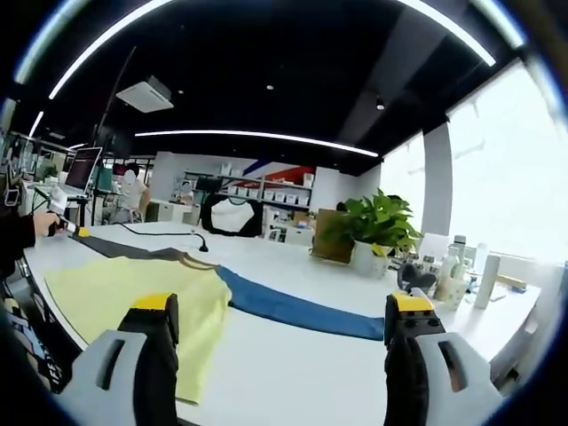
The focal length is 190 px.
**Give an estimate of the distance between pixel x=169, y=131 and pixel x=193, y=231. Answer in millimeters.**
~4366 millimeters

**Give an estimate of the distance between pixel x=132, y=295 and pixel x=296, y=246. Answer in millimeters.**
~1029 millimeters

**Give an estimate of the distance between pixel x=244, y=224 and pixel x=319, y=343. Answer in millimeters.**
~1120 millimeters

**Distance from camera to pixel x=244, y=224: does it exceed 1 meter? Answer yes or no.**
Yes

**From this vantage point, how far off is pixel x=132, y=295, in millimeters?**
~230 millimeters

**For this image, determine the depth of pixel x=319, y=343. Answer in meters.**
~0.237 meters

